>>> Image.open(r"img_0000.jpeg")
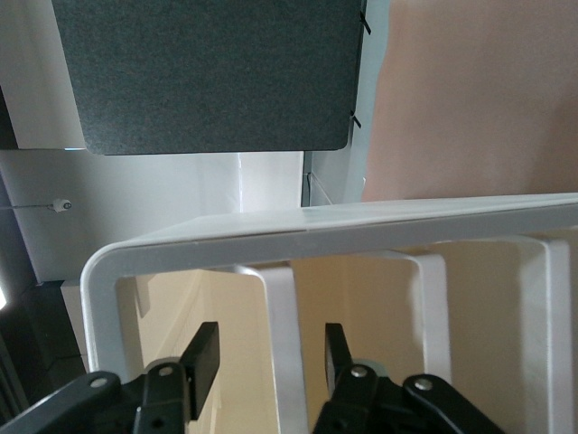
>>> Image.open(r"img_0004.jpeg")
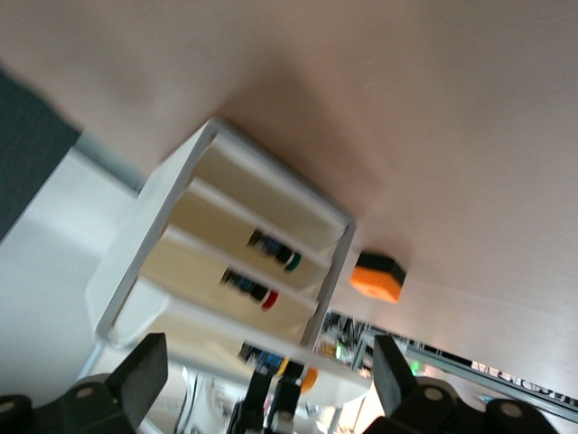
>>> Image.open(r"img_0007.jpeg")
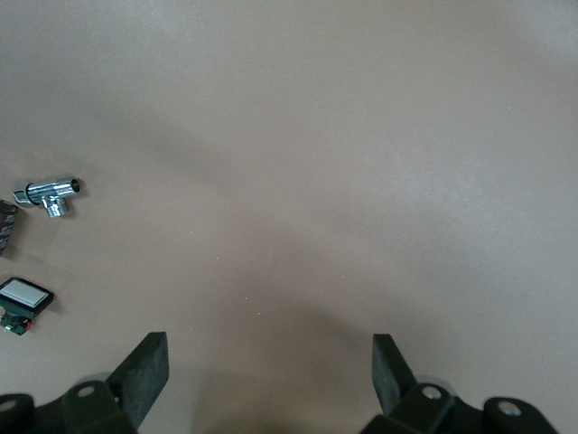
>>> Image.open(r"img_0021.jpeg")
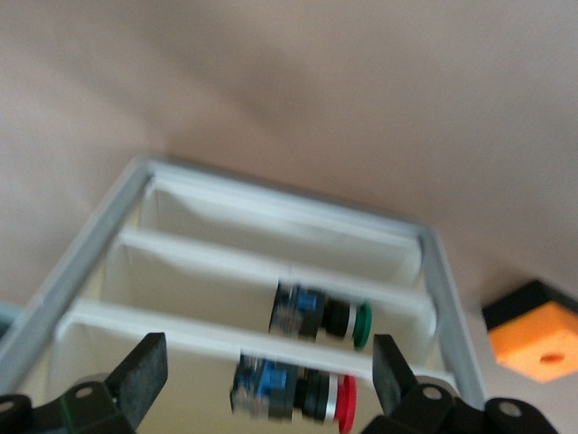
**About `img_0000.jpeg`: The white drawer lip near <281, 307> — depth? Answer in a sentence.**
Looking through the camera, the white drawer lip near <281, 307> is about 0.133 m away.

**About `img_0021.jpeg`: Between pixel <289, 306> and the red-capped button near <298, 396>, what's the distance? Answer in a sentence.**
The red-capped button near <298, 396> lies at a distance from pixel <289, 306> of about 0.068 m.

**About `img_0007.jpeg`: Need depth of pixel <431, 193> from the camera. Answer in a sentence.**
Pixel <431, 193> lies at roughly 0.388 m from the camera.

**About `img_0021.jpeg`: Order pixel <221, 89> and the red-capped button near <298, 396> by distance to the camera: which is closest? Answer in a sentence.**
When pixel <221, 89> and the red-capped button near <298, 396> are compared by distance to the camera, the closer is the red-capped button near <298, 396>.

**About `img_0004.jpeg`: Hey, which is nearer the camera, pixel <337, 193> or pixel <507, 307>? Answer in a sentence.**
Pixel <337, 193> and pixel <507, 307> differ in depth, and the closer of them is pixel <337, 193>.

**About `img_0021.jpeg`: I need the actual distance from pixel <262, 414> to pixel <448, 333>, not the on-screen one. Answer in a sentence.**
The estimated distance from pixel <448, 333> to pixel <262, 414> is 0.148 m.

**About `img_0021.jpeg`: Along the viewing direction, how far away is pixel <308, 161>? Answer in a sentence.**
The camera sees pixel <308, 161> at a depth of 0.306 m.

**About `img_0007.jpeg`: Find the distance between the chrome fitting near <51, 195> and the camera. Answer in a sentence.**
In camera coordinates, the chrome fitting near <51, 195> has a depth of 0.359 m.

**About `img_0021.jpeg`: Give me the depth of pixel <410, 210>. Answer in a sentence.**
The depth of pixel <410, 210> is 0.328 m.

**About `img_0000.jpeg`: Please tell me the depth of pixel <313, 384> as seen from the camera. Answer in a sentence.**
The depth of pixel <313, 384> is 0.202 m.

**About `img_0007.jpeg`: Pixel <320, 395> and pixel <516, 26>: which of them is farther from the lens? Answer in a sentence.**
Between pixel <516, 26> and pixel <320, 395>, the one that lies farther from the camera is pixel <320, 395>.

